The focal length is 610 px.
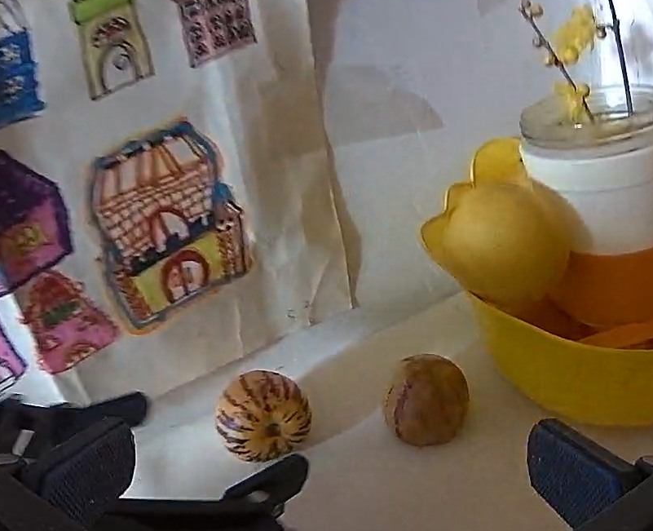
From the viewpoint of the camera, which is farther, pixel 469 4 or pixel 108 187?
pixel 469 4

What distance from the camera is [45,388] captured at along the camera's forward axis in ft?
1.037

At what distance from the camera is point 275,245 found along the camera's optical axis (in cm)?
34.6

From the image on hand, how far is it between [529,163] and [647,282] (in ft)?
0.265

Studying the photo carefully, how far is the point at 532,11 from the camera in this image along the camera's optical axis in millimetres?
318

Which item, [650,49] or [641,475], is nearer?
[641,475]

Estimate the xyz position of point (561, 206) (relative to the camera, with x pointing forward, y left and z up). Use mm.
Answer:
(258, -104, 26)

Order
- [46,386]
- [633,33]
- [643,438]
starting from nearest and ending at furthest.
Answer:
[643,438] → [46,386] → [633,33]

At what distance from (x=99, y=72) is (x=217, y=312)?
15.0 cm

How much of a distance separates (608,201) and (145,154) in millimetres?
221

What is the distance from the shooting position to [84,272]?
0.302 m

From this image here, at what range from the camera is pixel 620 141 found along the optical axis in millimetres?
244

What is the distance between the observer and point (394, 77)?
1.106ft

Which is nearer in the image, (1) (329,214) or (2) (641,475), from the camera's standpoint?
(2) (641,475)

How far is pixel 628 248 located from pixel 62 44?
0.909ft

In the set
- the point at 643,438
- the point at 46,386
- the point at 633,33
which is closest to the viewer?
the point at 643,438

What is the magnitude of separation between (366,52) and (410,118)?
0.050 meters

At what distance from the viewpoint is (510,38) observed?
1.154 feet

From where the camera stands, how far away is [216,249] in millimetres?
329

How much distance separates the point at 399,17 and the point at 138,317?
0.720ft

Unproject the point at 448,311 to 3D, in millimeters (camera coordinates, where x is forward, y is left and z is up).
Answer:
(409, -83, -31)

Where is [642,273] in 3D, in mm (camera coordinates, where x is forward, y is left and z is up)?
(261, -149, -3)

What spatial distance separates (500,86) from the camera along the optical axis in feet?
1.194
